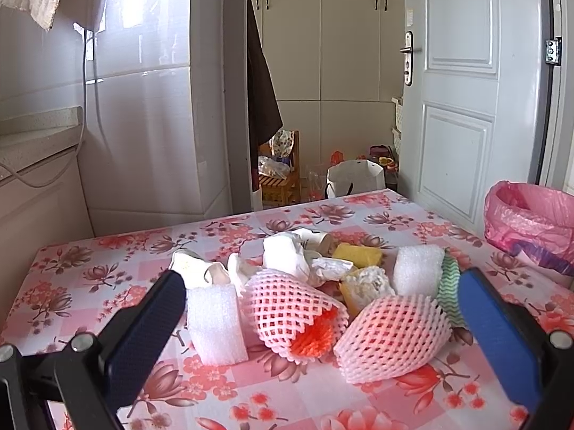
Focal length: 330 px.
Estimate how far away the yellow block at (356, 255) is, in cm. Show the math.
Actual span: about 6.9 cm
Endpoints: (333, 253), (381, 259)
Apparent span = sqrt((381 - 333)^2 + (259 - 253)^2) = 48 px
Depth = focal length * actual span / apparent span = 330 * 6.9 / 48 = 47.4 cm
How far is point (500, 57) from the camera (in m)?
1.011
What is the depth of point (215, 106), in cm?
71.0
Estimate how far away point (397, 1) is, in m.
2.102
